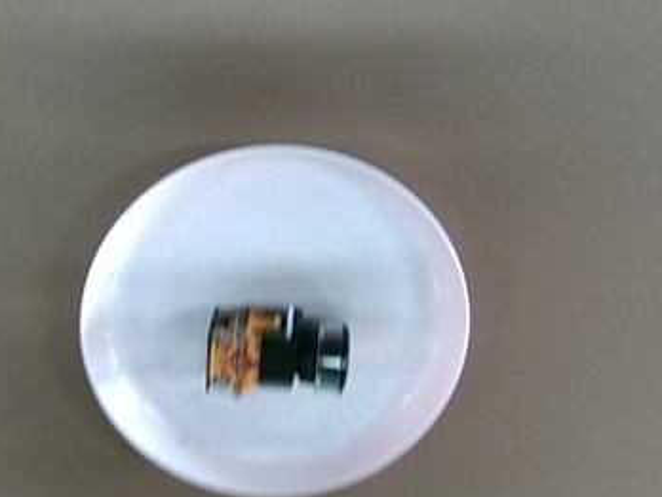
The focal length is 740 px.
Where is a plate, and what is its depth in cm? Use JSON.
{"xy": [269, 225], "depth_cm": 34.5}
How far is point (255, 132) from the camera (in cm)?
33.0
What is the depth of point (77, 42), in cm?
31.0
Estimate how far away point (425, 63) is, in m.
0.323
